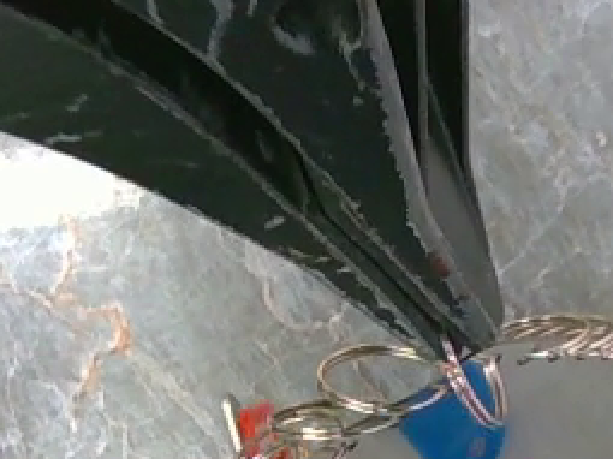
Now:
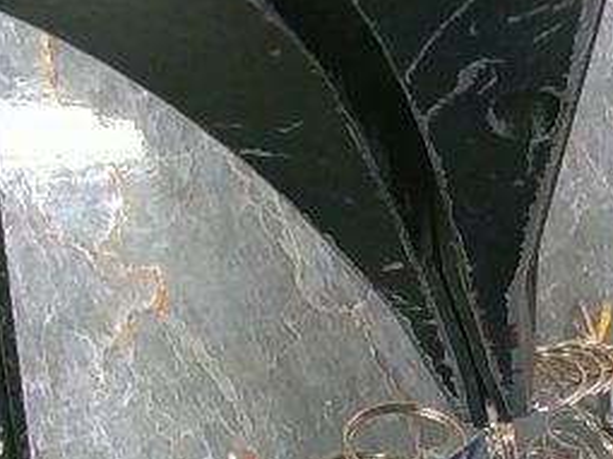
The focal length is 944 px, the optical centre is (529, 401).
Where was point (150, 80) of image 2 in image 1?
moved
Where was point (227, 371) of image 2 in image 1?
[203, 404]
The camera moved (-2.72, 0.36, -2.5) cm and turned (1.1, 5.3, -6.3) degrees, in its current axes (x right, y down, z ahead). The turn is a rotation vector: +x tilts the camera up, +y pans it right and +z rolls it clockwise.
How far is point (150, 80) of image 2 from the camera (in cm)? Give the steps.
Match in image 1: it moved, so can't triangulate
Depth by eye: about 8.7 cm
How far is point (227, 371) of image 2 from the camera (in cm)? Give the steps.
Match in image 1: (203, 404)
Lens distortion: small
Without the rotation = (203, 404) rotated by (-1.1, -5.3, 6.3) degrees = (103, 381)
Parallax in x = 103 - 227 = -124 px
Pixels from centre = 103 - 529 = -426 px
Depth = (focal length * move right - pixels from centre * move ahead) / parallax = (944 * (-2.72) - (-426) * (-2.5)) / (-124) = (-2567.68 - 1065) / (-124) = -3632.68 / (-124) = 29.3 cm
